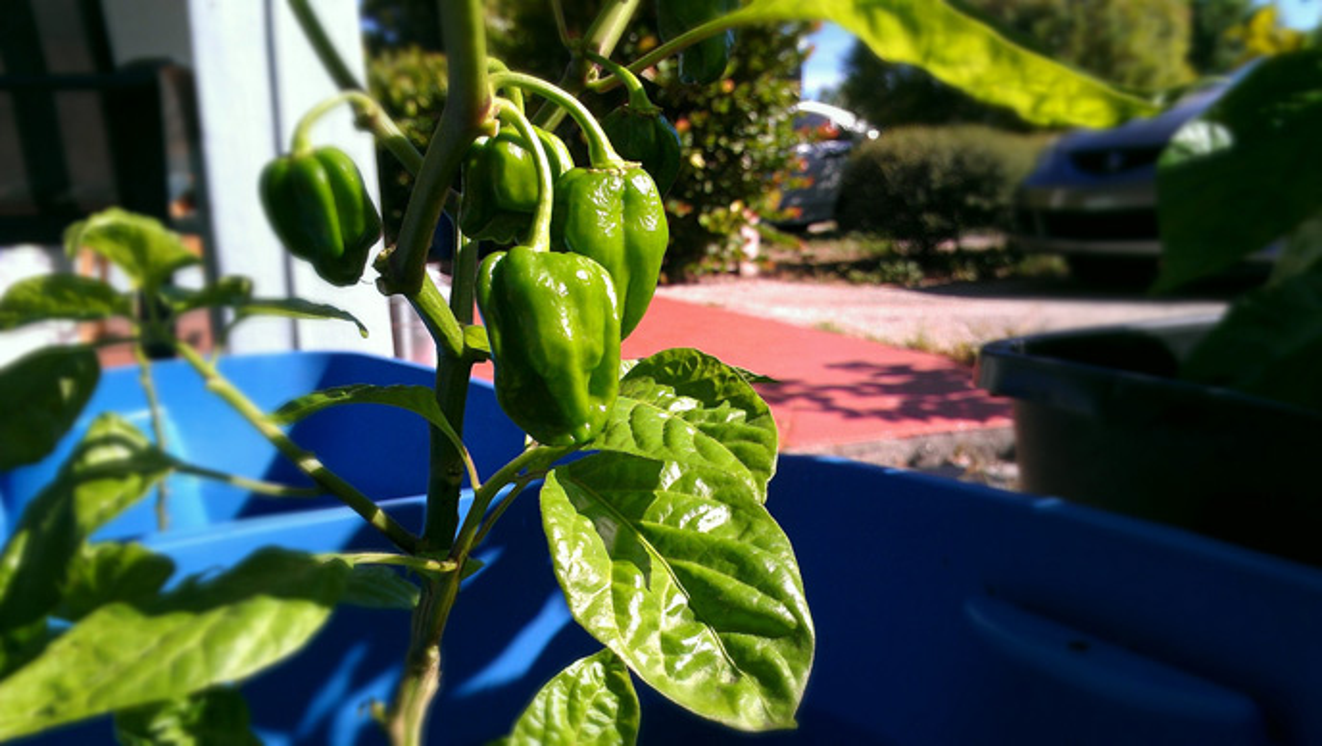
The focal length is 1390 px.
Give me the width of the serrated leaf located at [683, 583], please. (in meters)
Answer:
0.050 meters
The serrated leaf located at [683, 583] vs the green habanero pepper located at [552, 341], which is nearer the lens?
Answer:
the green habanero pepper
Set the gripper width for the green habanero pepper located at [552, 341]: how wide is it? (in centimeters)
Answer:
2.7 centimeters
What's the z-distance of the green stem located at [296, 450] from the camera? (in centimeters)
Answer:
31.8 centimeters
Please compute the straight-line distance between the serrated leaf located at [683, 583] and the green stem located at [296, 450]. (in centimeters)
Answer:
9.7 centimeters
